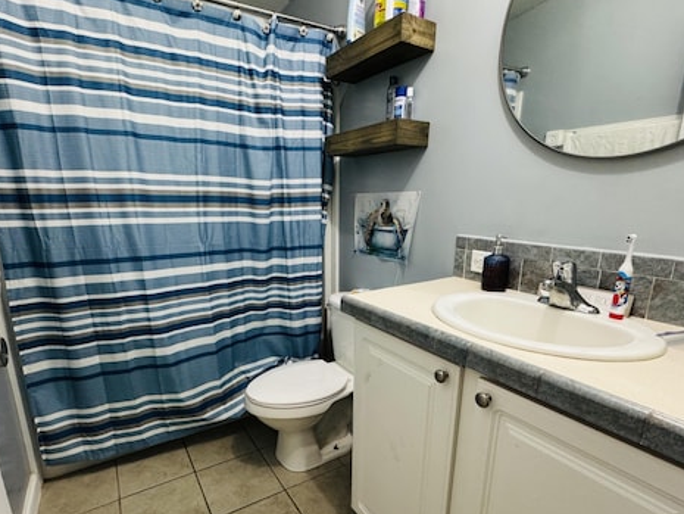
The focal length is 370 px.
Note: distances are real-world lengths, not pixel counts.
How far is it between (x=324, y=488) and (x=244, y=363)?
700 mm

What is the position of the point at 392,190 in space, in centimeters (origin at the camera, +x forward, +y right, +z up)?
(167, 21, 28)

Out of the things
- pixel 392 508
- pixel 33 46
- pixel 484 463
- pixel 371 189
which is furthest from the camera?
pixel 371 189

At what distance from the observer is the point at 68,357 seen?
1.38m

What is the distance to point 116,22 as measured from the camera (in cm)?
139

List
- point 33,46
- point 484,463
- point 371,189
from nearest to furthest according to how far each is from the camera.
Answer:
point 484,463
point 33,46
point 371,189

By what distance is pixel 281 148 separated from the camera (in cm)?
177

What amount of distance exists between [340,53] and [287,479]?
71.9 inches

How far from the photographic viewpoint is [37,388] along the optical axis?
4.35 ft

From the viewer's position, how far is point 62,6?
1306 millimetres

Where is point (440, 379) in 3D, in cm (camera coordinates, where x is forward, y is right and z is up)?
(83, 22, -28)

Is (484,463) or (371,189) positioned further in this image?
(371,189)

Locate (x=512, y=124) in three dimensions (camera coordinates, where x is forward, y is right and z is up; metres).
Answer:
(1.23, 0.52, 0.40)

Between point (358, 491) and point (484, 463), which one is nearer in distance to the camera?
point (484, 463)

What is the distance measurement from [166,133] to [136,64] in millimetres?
253

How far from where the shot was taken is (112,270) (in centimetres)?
143

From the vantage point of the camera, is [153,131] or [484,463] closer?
[484,463]

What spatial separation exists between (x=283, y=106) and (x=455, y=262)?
104 cm

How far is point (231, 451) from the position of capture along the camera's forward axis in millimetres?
1672

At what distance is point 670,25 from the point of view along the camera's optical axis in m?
0.94

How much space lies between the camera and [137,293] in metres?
1.49

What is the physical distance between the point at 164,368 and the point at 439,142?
1490 mm

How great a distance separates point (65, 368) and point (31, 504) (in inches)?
20.3
